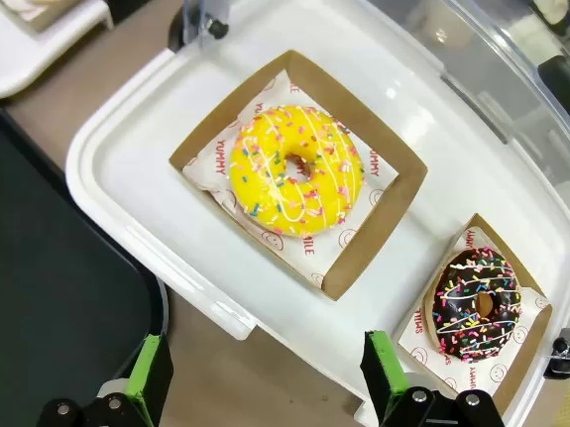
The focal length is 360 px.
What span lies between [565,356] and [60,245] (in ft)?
1.45

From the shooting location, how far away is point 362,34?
31.6cm

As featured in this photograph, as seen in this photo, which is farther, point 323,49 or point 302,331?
point 323,49

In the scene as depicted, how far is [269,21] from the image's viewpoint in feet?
0.97

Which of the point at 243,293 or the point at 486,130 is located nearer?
the point at 243,293

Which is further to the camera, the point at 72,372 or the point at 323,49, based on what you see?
the point at 323,49

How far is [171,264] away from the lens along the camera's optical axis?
21.5 cm

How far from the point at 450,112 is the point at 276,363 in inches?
11.02

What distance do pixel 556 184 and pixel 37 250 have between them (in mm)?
486

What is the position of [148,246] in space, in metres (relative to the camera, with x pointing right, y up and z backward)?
(-0.086, -0.020, -0.214)

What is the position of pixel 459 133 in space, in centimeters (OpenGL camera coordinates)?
(17.1, 8.0, -31.8)

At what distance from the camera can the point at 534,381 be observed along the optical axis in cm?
25.6

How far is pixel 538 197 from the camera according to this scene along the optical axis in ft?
1.06

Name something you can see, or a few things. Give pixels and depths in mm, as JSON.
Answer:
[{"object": "chocolate sprinkle donut", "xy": [480, 302], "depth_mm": 245}, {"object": "black tray", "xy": [42, 281], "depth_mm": 214}, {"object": "square brown holder", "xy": [394, 202], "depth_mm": 262}]

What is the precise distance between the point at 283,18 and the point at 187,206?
197 millimetres

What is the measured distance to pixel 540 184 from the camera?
12.39 inches

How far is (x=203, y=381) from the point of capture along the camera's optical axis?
8.97 inches

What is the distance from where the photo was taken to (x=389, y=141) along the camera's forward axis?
0.27 metres
